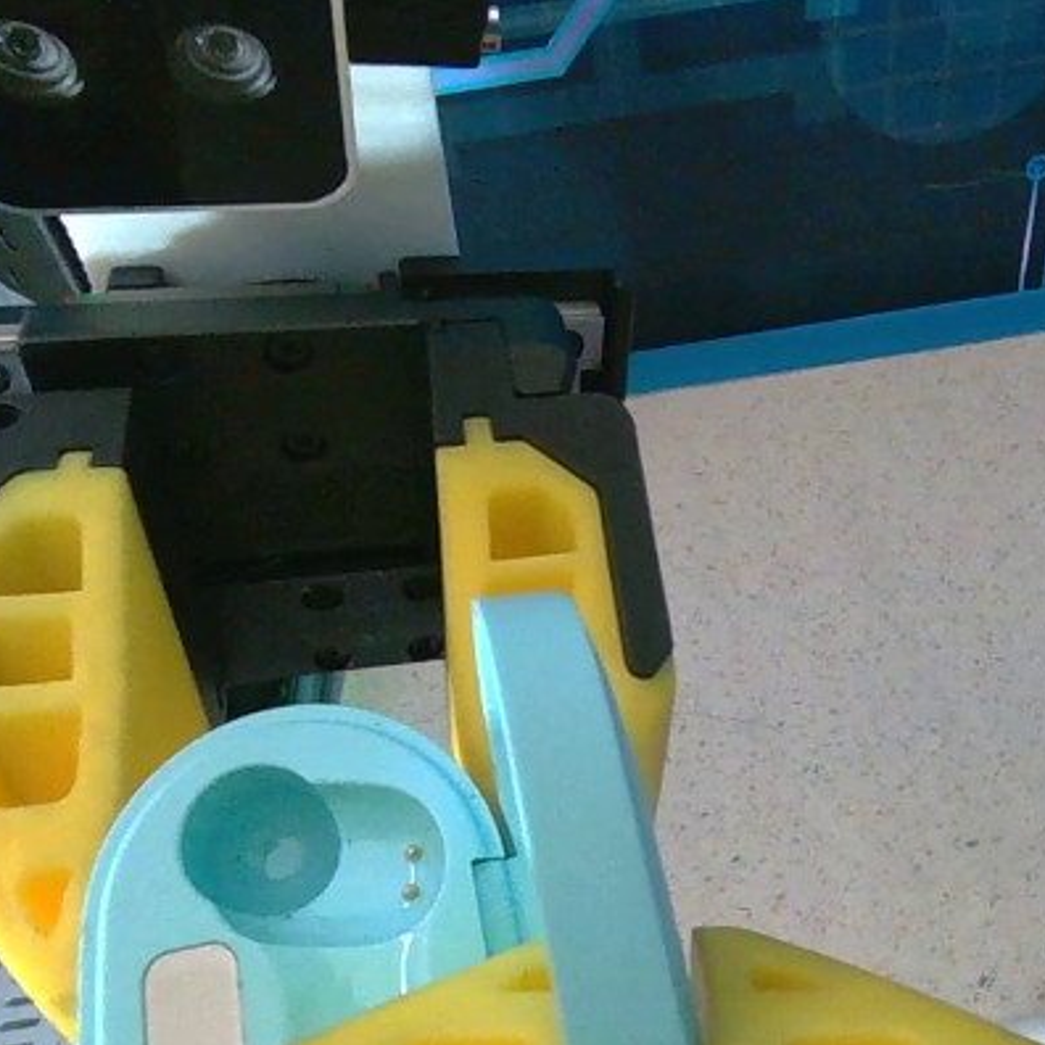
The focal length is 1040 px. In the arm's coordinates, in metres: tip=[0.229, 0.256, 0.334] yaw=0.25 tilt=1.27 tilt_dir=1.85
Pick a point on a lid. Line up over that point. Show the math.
Lid: pixel (584, 877)
Going straight down, the gripper lands at: (657, 980)
Error right in the image ≈ -0.003 m
Error up in the image ≈ -0.008 m, ignoring height (the point only appears above the landing spot because of the viewpoint)
Image right, in the arm's axes = (cos(yaw), sin(yaw)) = (cos(0.25), sin(0.25)) = (0.969, 0.247)
Image up, in the arm's axes = (-sin(yaw), cos(yaw)) = (-0.247, 0.969)
Move = error right × image right + error up × image up = -0.003 × (0.969, 0.247) + (-0.008) × (-0.247, 0.969) = (-0.001, -0.008) m
New position = tip + move = (0.229, 0.256) + (-0.001, -0.008) = (0.228, 0.248) m
Length of the move = √((-0.001)² + (-0.008)²) = 0.008 m
Lined up already (within 0.02 m)? 0.008 < 0.02, so yes
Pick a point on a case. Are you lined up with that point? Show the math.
Case: pixel (270, 903)
Going straight down, the gripper lands at: (657, 980)
Error right in the image ≈ -0.038 m
Error up in the image ≈ 0.009 m
Image right, in the arm's axes = (cos(yaw), sin(yaw)) = (cos(0.25), sin(0.25)) = (0.969, 0.247)
Image up, in the arm's axes = (-sin(yaw), cos(yaw)) = (-0.247, 0.969)
Move = error right × image right + error up × image up = -0.038 × (0.969, 0.247) + 0.009 × (-0.247, 0.969) = (-0.039, -0.001) m
New position = tip + move = (0.229, 0.256) + (-0.039, -0.001) = (0.190, 0.255) m
Length of the move = √((-0.039)² + (-0.001)²) = 0.039 m
Lined up (within 0.02 m)? 0.039 ≥ 0.02, so no
